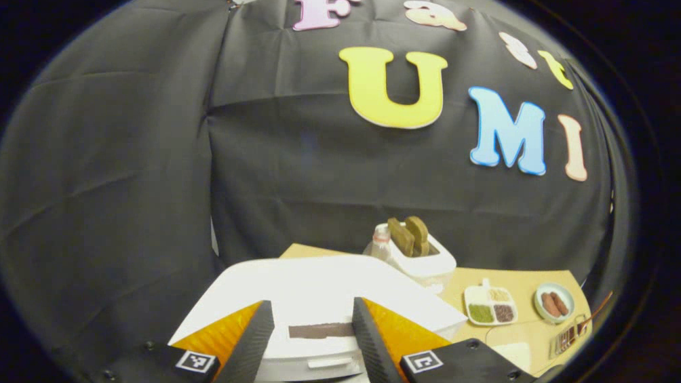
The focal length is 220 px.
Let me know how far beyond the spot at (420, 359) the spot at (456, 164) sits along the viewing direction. 47.1 cm.
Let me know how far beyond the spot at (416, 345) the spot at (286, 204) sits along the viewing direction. 55.3 cm.
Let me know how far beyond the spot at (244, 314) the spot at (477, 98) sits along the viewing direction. 35.9 cm.
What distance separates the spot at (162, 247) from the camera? 39.8 cm.
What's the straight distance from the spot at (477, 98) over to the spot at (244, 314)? 69.9 cm.
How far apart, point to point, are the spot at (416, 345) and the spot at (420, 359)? 2.1 cm.
